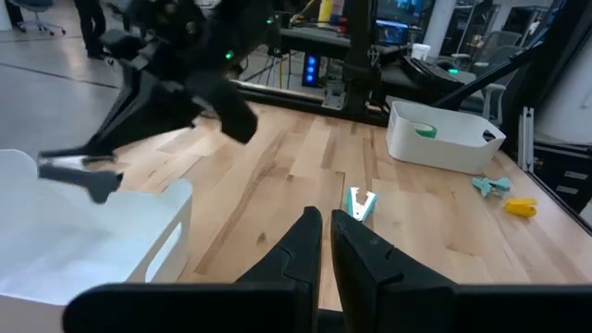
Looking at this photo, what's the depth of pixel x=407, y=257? 0.069 m
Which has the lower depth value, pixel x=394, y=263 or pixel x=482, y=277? pixel x=394, y=263
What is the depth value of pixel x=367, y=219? 0.410 m
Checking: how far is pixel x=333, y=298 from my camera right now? 0.305 m
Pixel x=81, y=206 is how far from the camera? 0.318 m
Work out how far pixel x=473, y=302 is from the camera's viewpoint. 0.035 m
